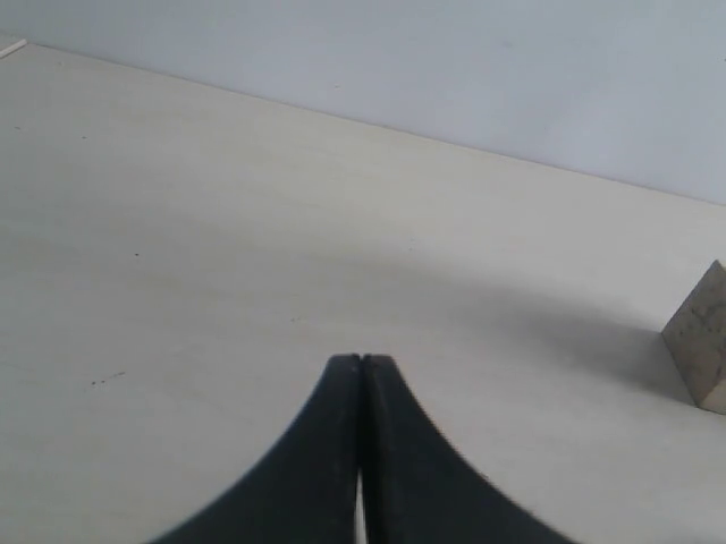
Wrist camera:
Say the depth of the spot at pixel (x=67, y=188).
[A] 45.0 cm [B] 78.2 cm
A
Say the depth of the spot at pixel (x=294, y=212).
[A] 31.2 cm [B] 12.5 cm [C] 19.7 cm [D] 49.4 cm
D
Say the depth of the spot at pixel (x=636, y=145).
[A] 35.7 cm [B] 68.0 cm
B
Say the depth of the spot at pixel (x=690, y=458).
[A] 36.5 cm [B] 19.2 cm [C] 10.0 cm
A
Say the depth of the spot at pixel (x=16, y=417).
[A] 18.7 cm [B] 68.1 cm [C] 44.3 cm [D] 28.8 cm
D
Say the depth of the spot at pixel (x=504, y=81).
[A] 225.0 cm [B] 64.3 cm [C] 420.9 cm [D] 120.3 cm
B
